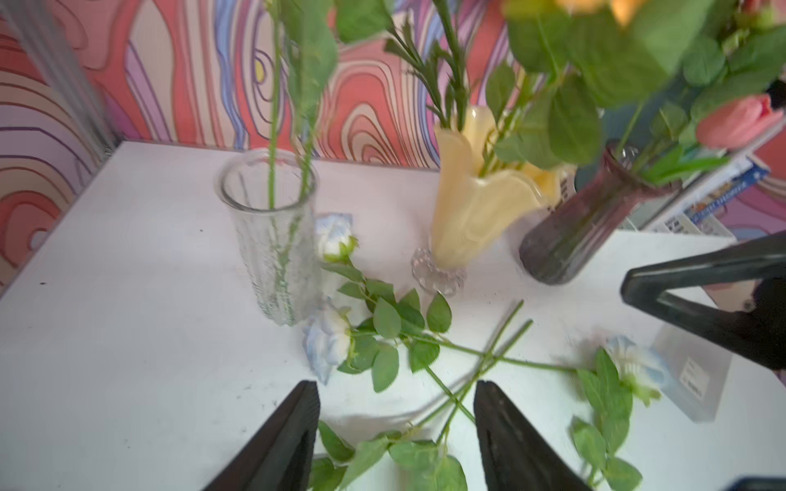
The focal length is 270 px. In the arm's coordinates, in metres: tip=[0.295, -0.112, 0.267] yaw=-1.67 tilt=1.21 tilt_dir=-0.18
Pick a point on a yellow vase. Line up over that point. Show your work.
Yellow vase: at (476, 213)
Where the gripper would land: (342, 467)
Error right in the picture ~ 0.104 m
Error up in the picture ~ 0.187 m
Picture right, in the arm's axes = (cos(yaw), sin(yaw)) = (cos(-1.67), sin(-1.67)) = (-0.099, -0.995)
Picture up, in the arm's axes = (-sin(yaw), cos(yaw)) = (0.995, -0.099)
Move = error right * picture right + error up * picture up = 0.104 * (-0.099, -0.995) + 0.187 * (0.995, -0.099) = (0.176, -0.122) m
Goal = tip + move = (0.295, -0.112) + (0.176, -0.122) = (0.471, -0.234) m
Length of the move = sqrt(0.176**2 + (-0.122)**2) = 0.214 m
Lined up before moving (within 0.02 m)? 0.214 >= 0.02, so no
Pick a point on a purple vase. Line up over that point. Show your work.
Purple vase: at (570, 237)
Where the gripper would land: (342, 467)
Error right in the picture ~ 0.313 m
Error up in the picture ~ 0.263 m
Picture right, in the arm's axes = (cos(yaw), sin(yaw)) = (cos(-1.67), sin(-1.67)) = (-0.099, -0.995)
Picture up, in the arm's axes = (-sin(yaw), cos(yaw)) = (0.995, -0.099)
Move = error right * picture right + error up * picture up = 0.313 * (-0.099, -0.995) + 0.263 * (0.995, -0.099) = (0.231, -0.337) m
Goal = tip + move = (0.295, -0.112) + (0.231, -0.337) = (0.526, -0.449) m
Length of the move = sqrt(0.231**2 + (-0.337)**2) = 0.409 m
Lined up before moving (within 0.02 m)? 0.409 >= 0.02, so no
